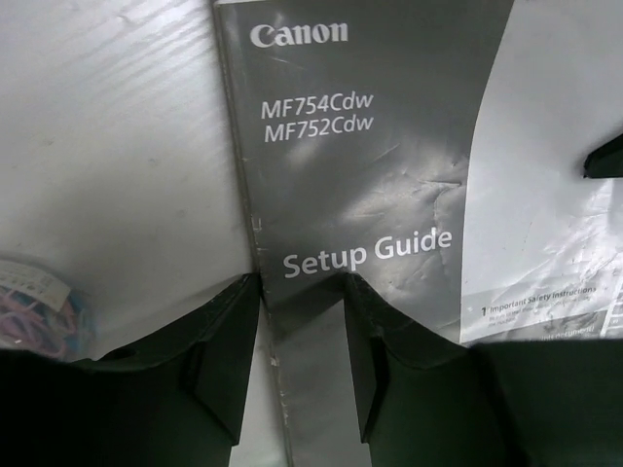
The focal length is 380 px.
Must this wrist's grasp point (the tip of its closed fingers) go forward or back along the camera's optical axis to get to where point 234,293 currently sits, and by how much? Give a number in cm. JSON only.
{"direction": "back", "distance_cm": 3.3}

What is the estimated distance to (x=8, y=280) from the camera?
104mm

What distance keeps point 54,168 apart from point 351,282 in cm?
10.1

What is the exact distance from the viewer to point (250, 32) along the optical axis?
0.11 meters

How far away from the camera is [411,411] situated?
55 mm

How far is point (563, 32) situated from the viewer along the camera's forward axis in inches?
5.25

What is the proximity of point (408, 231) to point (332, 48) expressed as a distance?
0.07 metres

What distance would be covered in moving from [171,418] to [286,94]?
9.8cm

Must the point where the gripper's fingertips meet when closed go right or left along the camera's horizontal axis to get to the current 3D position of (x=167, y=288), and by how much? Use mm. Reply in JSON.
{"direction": "left", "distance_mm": 48}

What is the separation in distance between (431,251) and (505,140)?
51 mm

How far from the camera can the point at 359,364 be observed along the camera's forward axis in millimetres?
101

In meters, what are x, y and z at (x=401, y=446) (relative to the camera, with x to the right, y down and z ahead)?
(0.015, 0.036, 0.066)

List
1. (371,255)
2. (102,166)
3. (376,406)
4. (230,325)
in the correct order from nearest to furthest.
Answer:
(376,406), (230,325), (102,166), (371,255)

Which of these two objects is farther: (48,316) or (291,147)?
(291,147)

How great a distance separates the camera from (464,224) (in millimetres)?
156

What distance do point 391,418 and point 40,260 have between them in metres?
0.12

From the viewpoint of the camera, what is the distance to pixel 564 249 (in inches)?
6.85

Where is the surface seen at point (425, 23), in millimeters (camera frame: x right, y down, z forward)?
(36, -70, 123)

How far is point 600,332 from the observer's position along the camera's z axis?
19.8cm

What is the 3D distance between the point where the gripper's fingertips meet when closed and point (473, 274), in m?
0.08

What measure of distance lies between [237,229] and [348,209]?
0.04 metres

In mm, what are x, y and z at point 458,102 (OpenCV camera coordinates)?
(52, -49, 136)

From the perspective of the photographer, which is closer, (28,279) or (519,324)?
(28,279)

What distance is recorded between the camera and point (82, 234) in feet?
0.41

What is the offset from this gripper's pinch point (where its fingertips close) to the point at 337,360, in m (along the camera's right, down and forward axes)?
(0.016, 0.036, 0.014)

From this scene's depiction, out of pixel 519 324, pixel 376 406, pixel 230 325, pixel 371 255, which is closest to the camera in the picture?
pixel 376 406

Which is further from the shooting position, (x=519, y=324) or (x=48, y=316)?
(x=519, y=324)
